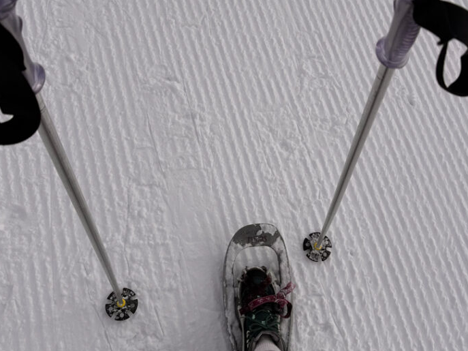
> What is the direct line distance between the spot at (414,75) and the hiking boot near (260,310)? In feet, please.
3.2
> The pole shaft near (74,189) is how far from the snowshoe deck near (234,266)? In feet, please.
2.4
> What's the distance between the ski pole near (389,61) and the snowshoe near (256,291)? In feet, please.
3.1
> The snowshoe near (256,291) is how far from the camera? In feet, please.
6.9
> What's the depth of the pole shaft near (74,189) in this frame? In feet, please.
5.2
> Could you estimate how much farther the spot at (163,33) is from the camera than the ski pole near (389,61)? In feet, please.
3.6
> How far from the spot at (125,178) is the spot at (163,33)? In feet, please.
1.7
